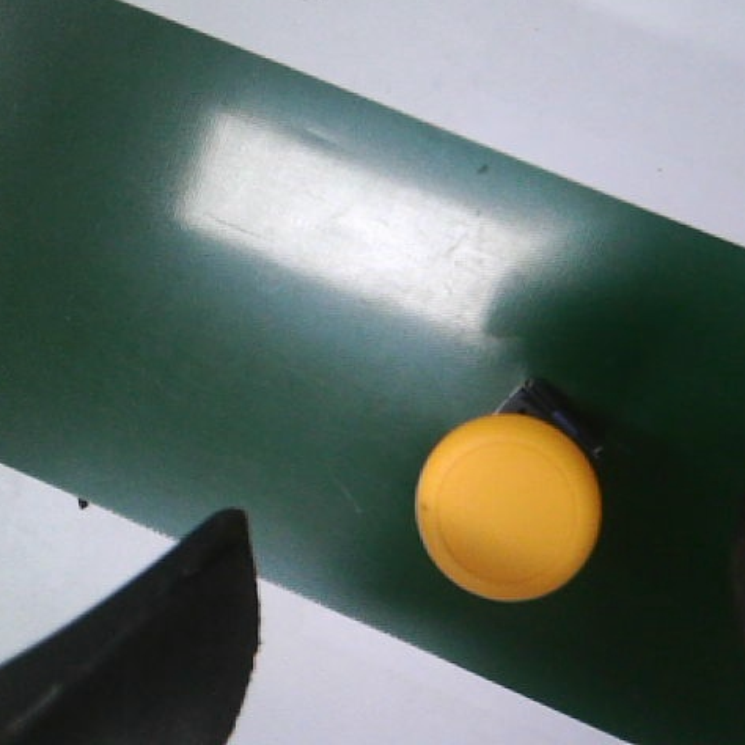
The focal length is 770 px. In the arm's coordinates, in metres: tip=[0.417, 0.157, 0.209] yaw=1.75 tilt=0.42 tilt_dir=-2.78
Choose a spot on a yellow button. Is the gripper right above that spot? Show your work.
Yellow button: pixel (508, 497)
Where the gripper would land: (516, 533)
Error right in the image ≈ -0.002 m
Error up in the image ≈ 0.006 m
Image right, in the arm's axes = (cos(yaw), sin(yaw)) = (cos(1.75), sin(1.75)) = (-0.178, 0.984)
Image up, in the arm's axes = (-sin(yaw), cos(yaw)) = (-0.984, -0.178)
Move = error right * image right + error up * image up = -0.002 * (-0.178, 0.984) + 0.006 * (-0.984, -0.178) = (-0.006, -0.003) m
New position = tip + move = (0.417, 0.157) + (-0.006, -0.003) = (0.411, 0.154) m
Distance to move = sqrt((-0.006)^2 + (-0.003)^2) = 0.007 m
Lined up (within 0.02 m)? 0.007 < 0.02, so yes
